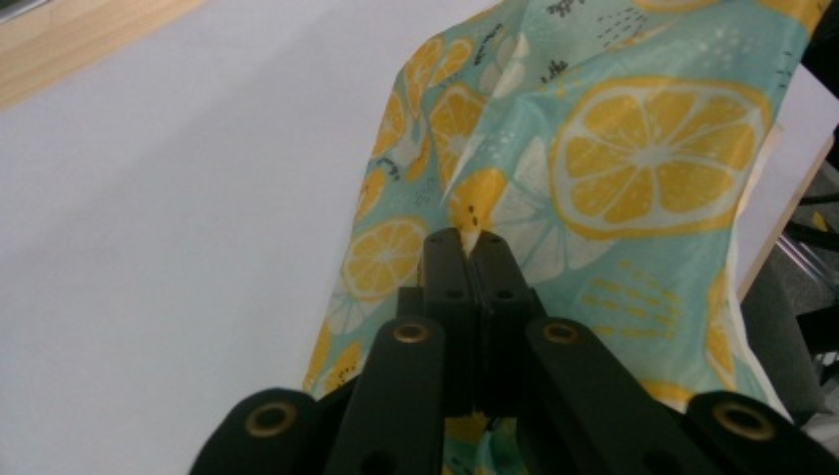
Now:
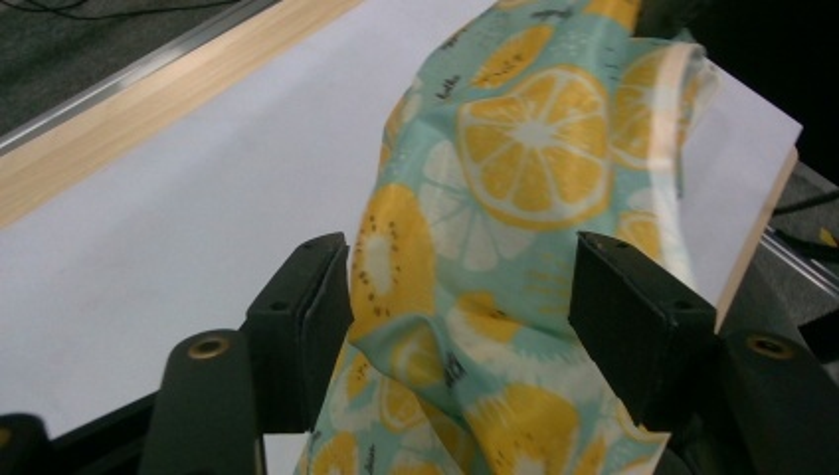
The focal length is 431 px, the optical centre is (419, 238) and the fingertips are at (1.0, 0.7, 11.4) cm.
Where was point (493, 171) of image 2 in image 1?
[592, 189]
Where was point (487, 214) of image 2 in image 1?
[566, 228]
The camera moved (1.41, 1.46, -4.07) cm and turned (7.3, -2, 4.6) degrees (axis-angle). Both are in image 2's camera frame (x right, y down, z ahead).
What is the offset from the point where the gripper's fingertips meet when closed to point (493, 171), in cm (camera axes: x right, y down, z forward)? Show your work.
Match in image 1: (592, 189)
Lens distortion: small
Without the rotation = (592, 189) rotated by (-7.3, 2, -4.6) degrees = (606, 229)
Parallax in x = 606 − 493 = 113 px
Pixels from centre = 606 − 419 = 187 px
Depth = (focal length × move right − pixels from centre × move ahead) / parallax = (431 × 1.41 − 187 × (-4.07)) / 113 = (607.71 − (-761.09)) / 113 = 1368.8 / 113 = 12.1 cm
Right of the camera = (x − centre x) × depth / focal length = (493 − 419) × 12.1 / 431 = 2.1 cm
Down from the camera = (y − centre y) × depth / focal length = (171 − 238) × 12.1 / 431 = -1.9 cm
From the fingertips = (right, down, depth) − fingertips = (2.1, -1.9, 12.1) − (1.0, 0.7, 11.4) = (1.1, -2.6, 0.7) cm
Between the fingers? no
